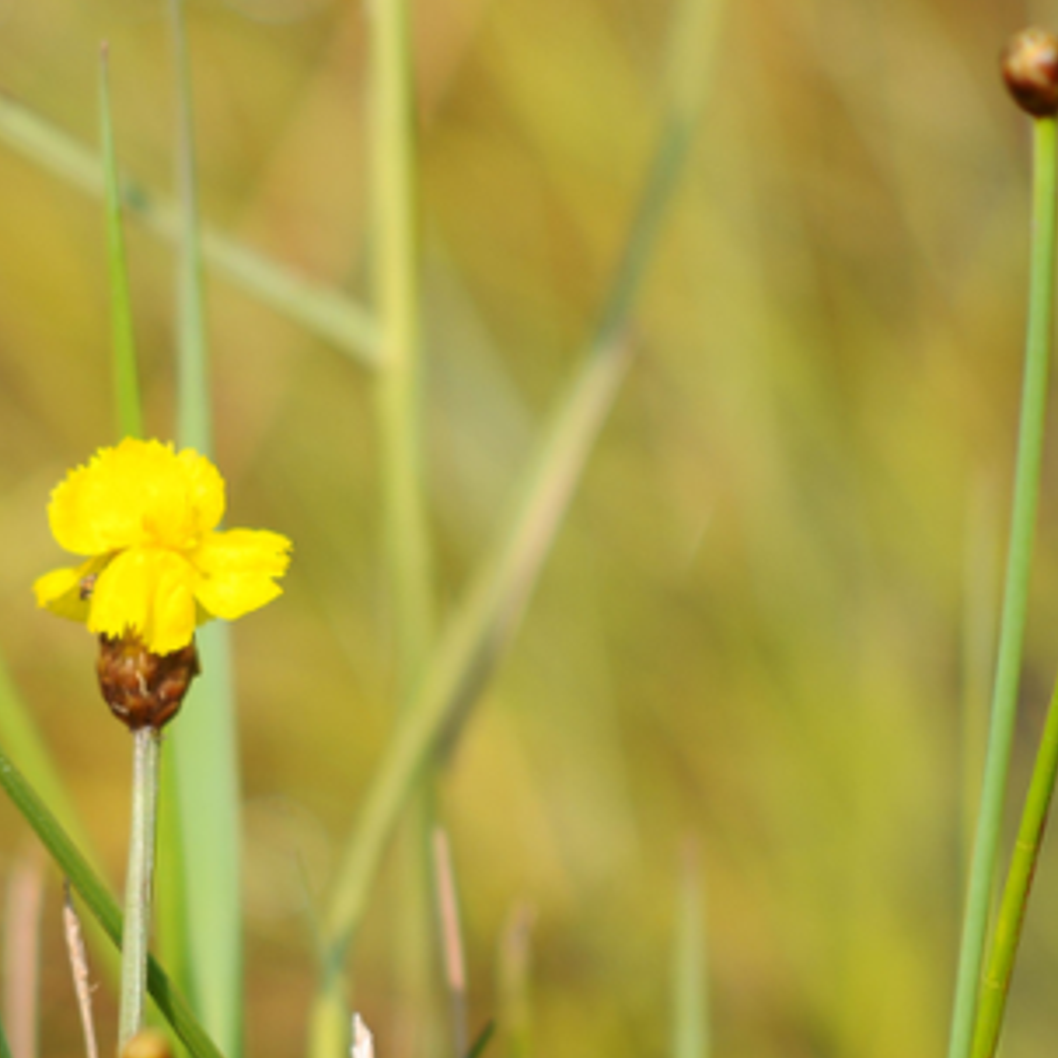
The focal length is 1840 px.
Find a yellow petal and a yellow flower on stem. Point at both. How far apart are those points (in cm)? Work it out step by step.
Yellow petal: at (137, 501), depth ≈ 12.0 cm
Yellow flower on stem: at (155, 549), depth ≈ 12.0 cm
Difference in the image plane ≈ 0.3 cm
Depth difference = 12.0 − 12.0 = 0.0 cm
Total distance = √(difference in the image plane² + depth difference²) = √(0.3² + 0.0²) = 0.3 cm
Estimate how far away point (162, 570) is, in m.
0.118
